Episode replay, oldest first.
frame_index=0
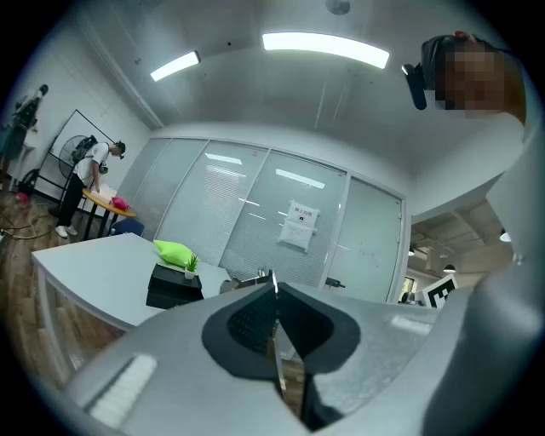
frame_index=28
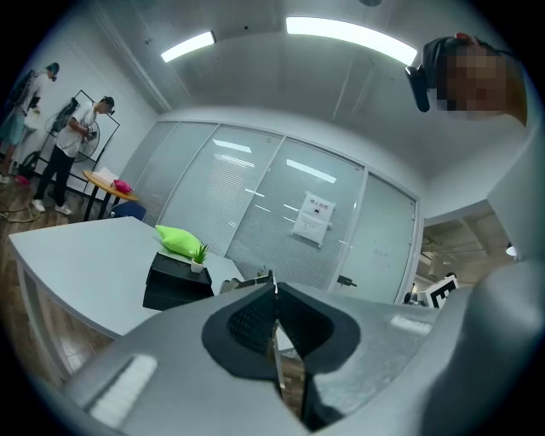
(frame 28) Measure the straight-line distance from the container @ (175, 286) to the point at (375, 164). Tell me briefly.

approx 2.14 m

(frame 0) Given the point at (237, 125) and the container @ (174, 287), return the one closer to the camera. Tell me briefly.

The container @ (174, 287).

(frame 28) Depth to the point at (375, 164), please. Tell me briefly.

Looks like 1.33 m.

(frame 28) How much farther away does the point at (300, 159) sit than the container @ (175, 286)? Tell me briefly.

Around 1.03 m, I think.

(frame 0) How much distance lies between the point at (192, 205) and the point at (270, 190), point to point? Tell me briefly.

Somewhere around 1.02 m.

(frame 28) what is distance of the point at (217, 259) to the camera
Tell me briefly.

About 1.01 m.

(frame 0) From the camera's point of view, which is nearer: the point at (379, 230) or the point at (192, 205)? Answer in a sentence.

Pretty sure it's the point at (379, 230).

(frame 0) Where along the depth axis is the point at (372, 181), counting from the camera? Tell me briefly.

Close to 1.41 m.

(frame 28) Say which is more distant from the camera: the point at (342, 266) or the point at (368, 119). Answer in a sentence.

The point at (368, 119) is the farther one.

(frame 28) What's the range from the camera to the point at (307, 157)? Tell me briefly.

Maybe 1.39 m.

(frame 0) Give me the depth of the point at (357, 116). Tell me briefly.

About 1.68 m from the camera.

